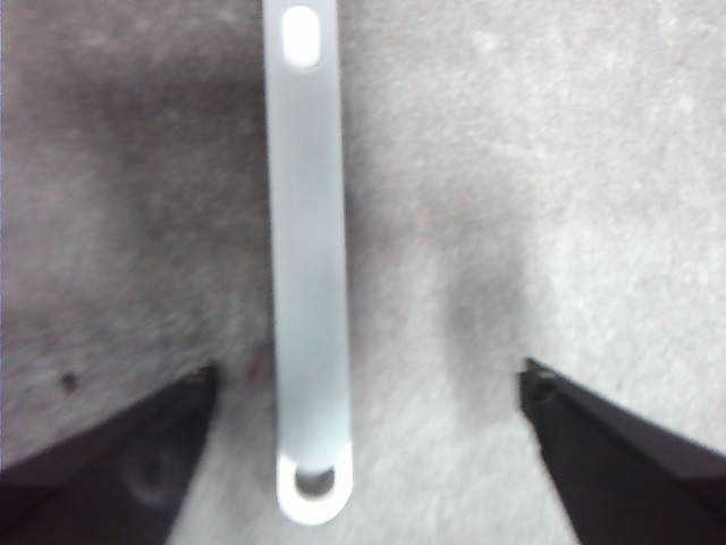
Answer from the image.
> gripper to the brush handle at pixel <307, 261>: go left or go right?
left
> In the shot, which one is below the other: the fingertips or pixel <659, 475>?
pixel <659, 475>
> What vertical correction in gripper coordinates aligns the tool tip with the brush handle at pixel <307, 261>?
up 2.7 centimeters
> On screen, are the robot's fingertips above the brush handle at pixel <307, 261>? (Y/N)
N
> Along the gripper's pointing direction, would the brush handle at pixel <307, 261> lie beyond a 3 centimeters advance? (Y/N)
N
